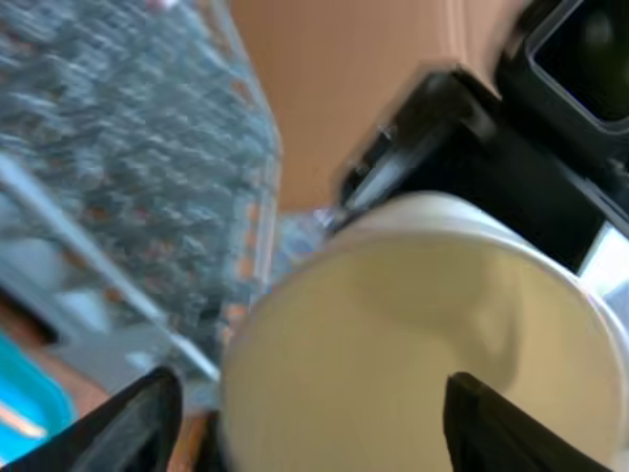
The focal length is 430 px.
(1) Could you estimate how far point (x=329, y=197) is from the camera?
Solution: 37 inches
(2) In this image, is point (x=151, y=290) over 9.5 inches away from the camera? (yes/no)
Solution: Yes
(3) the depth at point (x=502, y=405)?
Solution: 3 inches
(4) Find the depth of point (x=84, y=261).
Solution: 11 inches
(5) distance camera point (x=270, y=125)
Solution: 29 inches
